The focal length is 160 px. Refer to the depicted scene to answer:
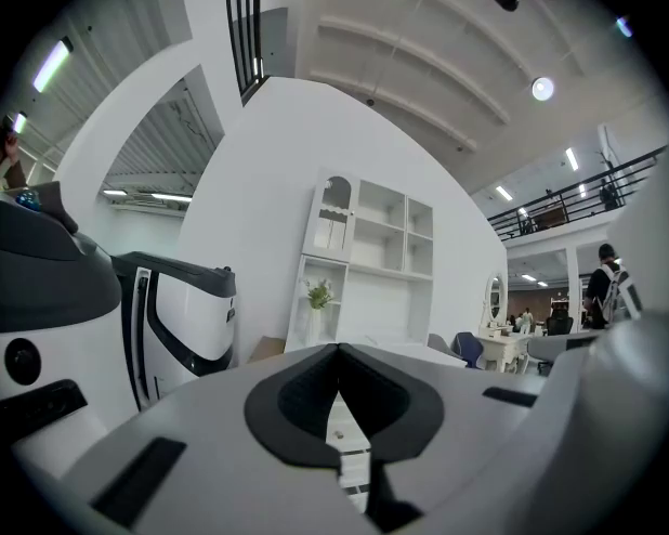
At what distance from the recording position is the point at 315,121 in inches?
52.55

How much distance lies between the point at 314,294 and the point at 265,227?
67.1 cm

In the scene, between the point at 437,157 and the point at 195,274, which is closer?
the point at 195,274

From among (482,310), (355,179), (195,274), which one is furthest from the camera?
(482,310)

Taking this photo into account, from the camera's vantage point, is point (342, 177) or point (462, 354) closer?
point (342, 177)

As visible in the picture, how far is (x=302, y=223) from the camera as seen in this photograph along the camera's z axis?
3.946 feet

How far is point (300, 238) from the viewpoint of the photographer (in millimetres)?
1189

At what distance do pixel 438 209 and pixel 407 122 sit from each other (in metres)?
3.97

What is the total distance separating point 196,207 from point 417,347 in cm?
200.1

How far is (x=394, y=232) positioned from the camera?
1171mm

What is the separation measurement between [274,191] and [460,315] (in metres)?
2.18

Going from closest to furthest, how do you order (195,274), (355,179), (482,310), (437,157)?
(195,274)
(355,179)
(482,310)
(437,157)

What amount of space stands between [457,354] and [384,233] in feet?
4.55

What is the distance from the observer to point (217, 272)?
66.5cm

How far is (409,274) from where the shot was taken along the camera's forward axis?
1098mm

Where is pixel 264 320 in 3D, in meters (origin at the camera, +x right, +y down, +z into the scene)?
(-0.492, 0.371, 1.077)

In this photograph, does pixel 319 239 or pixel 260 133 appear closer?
pixel 319 239

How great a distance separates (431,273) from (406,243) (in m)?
0.32

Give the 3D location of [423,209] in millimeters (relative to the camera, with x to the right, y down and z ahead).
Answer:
(773, -504, 1269)

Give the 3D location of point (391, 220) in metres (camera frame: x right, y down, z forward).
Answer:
(0.487, -0.406, 1.330)

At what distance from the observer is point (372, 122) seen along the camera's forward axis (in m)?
1.50

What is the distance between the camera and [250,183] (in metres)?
1.15

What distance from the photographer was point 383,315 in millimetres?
1284
